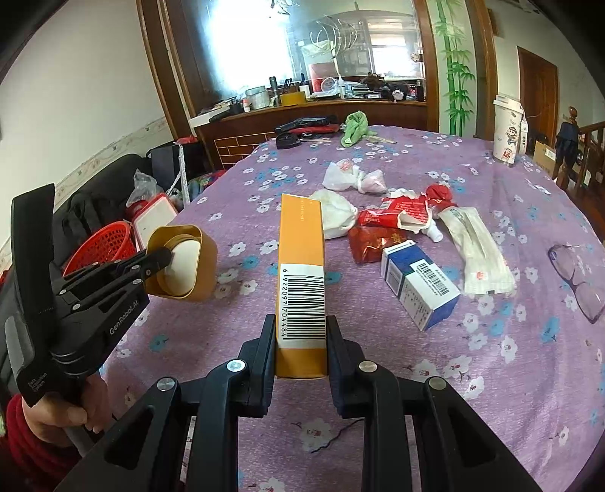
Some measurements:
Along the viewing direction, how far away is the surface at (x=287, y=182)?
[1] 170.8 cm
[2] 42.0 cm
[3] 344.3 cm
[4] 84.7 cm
[2] 42.0 cm
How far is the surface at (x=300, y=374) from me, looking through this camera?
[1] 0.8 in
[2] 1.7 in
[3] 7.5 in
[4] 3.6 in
[4] 3.6 in
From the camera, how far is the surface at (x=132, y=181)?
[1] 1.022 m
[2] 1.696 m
[1] 1.022 m
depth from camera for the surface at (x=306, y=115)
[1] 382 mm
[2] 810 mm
[2] 810 mm
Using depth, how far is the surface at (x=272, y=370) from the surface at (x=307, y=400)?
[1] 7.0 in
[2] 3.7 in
[2] 3.7 in
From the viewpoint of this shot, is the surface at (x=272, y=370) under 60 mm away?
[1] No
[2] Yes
[1] No
